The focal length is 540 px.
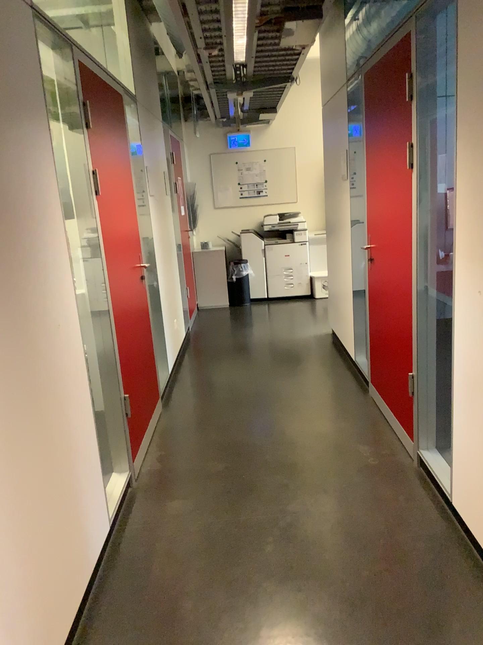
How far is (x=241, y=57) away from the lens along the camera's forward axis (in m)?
3.07

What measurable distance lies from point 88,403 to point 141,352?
1102 millimetres

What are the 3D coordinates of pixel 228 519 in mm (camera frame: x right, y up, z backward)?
(-53, -931, -2451)

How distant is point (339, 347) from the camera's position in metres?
4.83

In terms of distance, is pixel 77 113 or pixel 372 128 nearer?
pixel 77 113

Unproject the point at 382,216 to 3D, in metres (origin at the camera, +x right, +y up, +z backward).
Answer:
(0.79, 0.55, -2.99)

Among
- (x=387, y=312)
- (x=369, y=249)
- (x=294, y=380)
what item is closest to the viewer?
(x=387, y=312)

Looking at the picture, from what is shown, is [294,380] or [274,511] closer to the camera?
[274,511]

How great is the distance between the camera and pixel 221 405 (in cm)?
377

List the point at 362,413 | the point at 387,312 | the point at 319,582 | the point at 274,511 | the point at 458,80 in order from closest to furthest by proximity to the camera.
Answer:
the point at 458,80 < the point at 319,582 < the point at 274,511 < the point at 387,312 < the point at 362,413

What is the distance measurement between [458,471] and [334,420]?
1.22 meters

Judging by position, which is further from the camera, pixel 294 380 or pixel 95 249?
pixel 294 380

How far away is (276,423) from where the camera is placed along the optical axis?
3.42 meters

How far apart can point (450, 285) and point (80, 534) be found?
1879mm

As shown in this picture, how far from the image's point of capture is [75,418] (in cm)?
201

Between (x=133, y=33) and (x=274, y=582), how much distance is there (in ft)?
12.3

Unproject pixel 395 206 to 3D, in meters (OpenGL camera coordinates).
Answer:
(0.80, 0.56, -2.78)

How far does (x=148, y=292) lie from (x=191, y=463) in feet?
4.06

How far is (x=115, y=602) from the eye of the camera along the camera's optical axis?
200 centimetres

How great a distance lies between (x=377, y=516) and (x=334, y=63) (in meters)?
3.25

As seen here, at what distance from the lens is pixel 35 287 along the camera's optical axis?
1698 millimetres

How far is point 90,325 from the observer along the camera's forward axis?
8.01 feet

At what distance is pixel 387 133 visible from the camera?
112 inches
